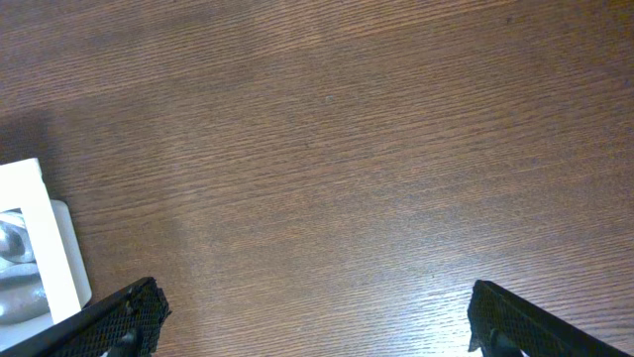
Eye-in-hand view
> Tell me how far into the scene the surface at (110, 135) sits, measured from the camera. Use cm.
Maybe 26.6 cm.
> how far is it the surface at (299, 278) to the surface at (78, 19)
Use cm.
It's about 28.4 cm.
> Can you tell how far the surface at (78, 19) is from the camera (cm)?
I'd say 26.9 cm.
